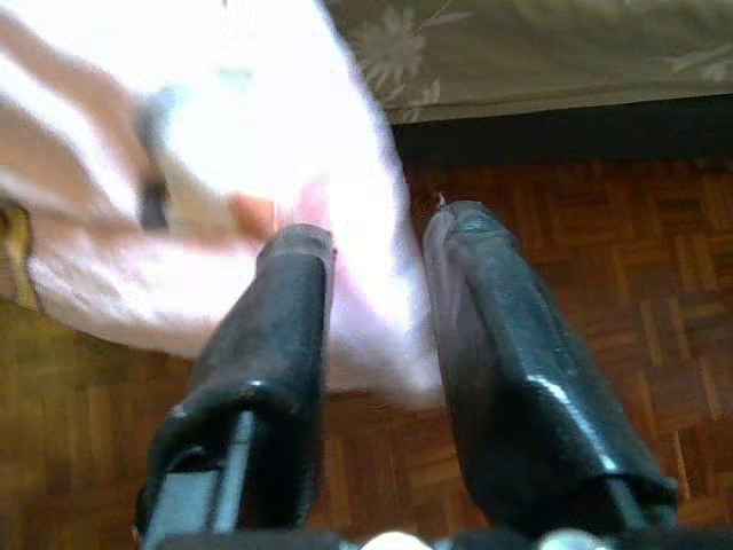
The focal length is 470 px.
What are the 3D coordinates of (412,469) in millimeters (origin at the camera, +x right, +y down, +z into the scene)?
(97, 375, 858)

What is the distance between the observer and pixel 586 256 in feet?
3.243

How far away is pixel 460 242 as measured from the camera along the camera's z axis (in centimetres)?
7.7

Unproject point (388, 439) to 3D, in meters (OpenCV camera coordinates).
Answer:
(0.051, 0.318, 0.855)

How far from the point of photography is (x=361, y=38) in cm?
46.8

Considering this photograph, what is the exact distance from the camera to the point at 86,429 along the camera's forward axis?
758mm

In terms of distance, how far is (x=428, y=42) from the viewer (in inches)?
19.57

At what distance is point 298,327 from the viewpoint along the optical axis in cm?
6.2

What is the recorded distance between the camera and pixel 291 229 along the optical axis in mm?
88

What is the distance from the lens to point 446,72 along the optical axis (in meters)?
0.550

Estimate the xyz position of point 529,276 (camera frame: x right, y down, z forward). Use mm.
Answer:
(25, 1, 69)

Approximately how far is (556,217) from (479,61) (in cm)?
53.3

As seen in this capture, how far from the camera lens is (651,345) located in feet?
3.301

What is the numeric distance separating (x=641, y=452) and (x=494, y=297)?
0.030 m

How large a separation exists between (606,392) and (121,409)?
0.860m

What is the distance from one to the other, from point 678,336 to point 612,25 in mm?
789

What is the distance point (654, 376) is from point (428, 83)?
0.847 metres
